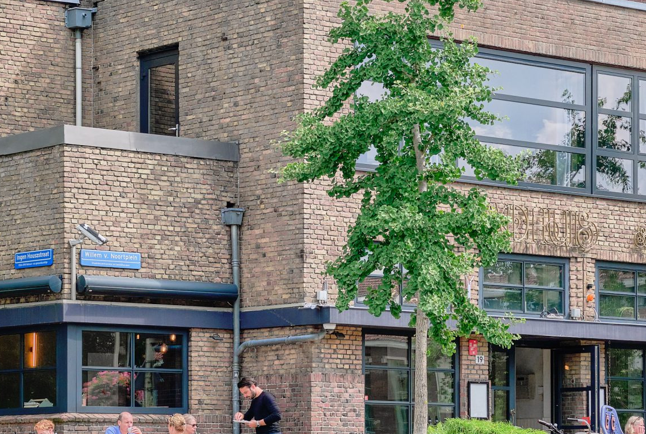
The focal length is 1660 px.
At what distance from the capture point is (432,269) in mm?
17888

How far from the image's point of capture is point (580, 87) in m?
25.7

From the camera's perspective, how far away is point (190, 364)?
22.7 metres

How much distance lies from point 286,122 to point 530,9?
464cm

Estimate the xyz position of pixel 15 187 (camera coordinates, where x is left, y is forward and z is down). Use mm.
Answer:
(4186, 22423, -401)

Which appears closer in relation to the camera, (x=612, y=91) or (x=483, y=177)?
(x=483, y=177)

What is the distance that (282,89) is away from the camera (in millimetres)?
22947

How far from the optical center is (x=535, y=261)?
24946 mm

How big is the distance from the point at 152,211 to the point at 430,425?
15.5 ft

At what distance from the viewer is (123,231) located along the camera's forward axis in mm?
22235

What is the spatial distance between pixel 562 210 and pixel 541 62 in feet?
7.48

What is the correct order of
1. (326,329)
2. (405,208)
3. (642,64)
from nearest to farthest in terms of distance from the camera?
(405,208) < (326,329) < (642,64)

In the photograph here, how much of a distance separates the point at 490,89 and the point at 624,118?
26.7ft

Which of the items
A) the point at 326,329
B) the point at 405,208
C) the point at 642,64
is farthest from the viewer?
the point at 642,64

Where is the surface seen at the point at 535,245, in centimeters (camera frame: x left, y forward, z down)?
(-316, 2479, 43)

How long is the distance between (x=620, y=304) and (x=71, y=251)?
9.03 meters

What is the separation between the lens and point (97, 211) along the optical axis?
22.0 m

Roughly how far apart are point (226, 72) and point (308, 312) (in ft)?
12.9

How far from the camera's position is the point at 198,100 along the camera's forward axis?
954 inches

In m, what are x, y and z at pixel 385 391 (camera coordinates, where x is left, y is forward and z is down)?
(-0.87, 23.16, 2.44)

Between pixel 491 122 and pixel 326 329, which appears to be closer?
pixel 491 122

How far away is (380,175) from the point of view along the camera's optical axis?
18536 millimetres
